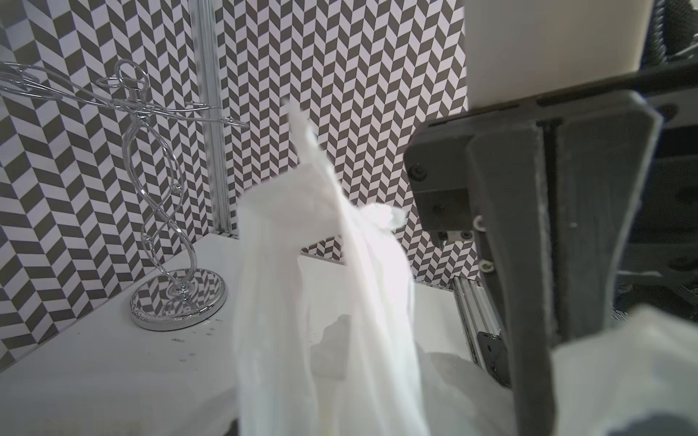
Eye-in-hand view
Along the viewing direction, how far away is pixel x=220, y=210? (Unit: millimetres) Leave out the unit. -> 685
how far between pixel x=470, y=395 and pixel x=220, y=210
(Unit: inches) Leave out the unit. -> 29.7
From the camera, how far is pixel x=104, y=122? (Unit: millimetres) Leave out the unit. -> 382
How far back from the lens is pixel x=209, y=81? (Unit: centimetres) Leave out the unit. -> 54.2
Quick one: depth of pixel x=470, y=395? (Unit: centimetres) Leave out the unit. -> 8.4
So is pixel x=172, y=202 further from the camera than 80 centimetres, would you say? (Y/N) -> N
